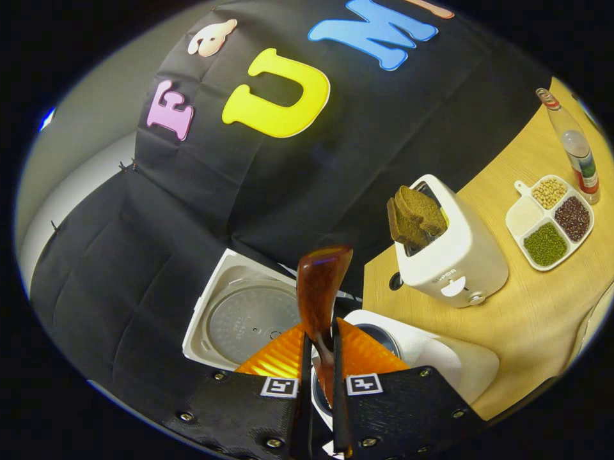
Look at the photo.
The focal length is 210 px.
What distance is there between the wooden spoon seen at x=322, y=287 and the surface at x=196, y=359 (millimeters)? Straight line: 302 millimeters.
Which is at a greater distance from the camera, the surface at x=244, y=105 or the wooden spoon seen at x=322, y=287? The surface at x=244, y=105 sits farther back.
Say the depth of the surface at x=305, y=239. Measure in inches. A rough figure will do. 31 inches from the camera.
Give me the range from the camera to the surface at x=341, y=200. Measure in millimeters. About 667 millimeters.
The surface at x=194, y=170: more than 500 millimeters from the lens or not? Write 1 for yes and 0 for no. 1
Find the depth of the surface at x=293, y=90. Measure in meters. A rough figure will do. Roughly 0.47 meters.
